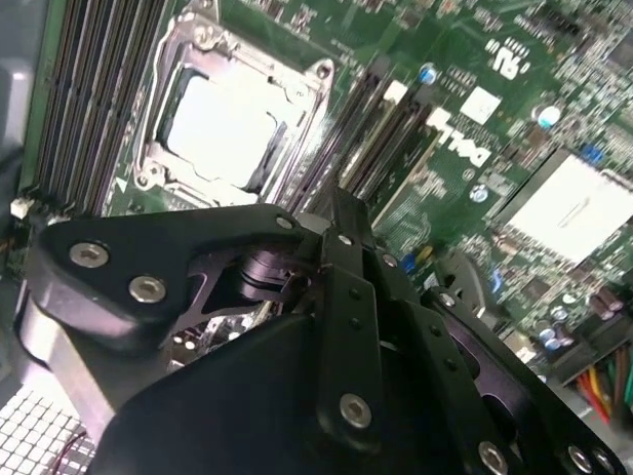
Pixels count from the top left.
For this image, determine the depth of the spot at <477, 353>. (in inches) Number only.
4.4

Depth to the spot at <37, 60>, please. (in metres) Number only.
0.184

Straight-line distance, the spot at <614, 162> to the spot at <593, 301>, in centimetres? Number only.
7.8

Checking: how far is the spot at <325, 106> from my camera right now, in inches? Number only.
7.1

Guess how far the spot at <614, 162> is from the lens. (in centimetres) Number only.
18.2

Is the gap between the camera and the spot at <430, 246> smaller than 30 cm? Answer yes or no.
Yes.

